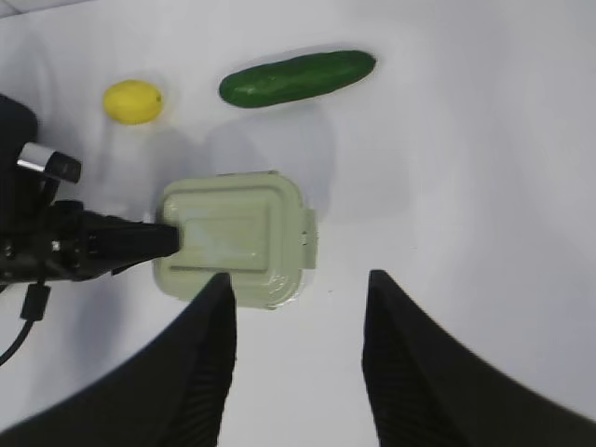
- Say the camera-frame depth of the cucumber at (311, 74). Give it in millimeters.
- 489 mm
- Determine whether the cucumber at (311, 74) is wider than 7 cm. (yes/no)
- no
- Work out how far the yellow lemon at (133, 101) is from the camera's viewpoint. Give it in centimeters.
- 51.5 cm
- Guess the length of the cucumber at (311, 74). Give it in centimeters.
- 17.1 cm
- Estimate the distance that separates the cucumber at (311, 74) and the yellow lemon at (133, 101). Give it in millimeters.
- 202 mm
